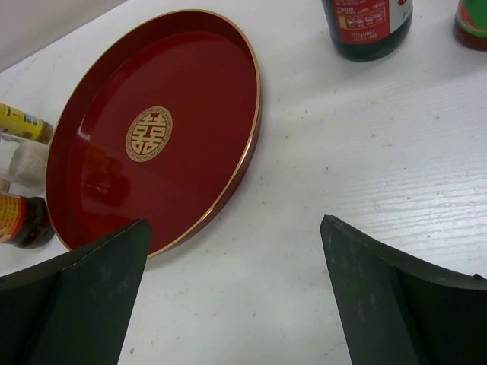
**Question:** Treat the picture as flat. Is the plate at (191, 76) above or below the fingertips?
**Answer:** above

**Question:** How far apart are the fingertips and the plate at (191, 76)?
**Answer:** 248 millimetres

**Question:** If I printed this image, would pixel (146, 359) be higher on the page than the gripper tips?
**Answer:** no

